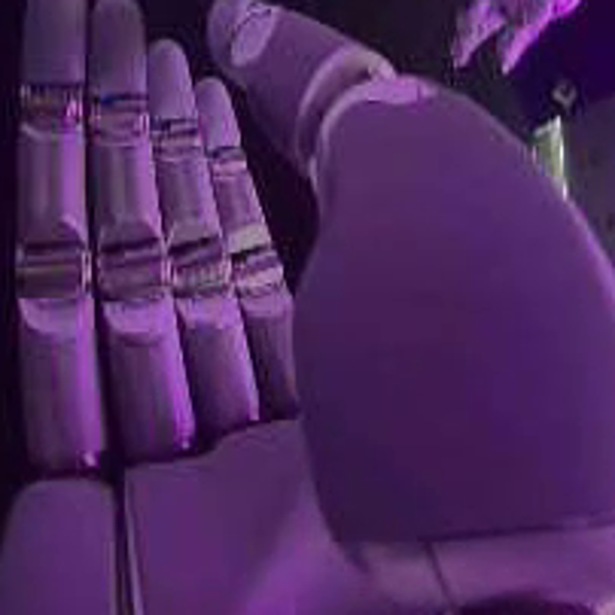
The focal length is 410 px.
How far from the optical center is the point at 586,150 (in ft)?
7.102

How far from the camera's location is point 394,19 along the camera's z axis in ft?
3.997

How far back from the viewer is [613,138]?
6.698ft

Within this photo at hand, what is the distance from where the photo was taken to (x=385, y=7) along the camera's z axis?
1175 mm

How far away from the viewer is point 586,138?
7.265 ft

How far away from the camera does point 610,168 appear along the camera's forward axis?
195.9cm

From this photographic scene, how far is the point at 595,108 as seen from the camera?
2280 mm
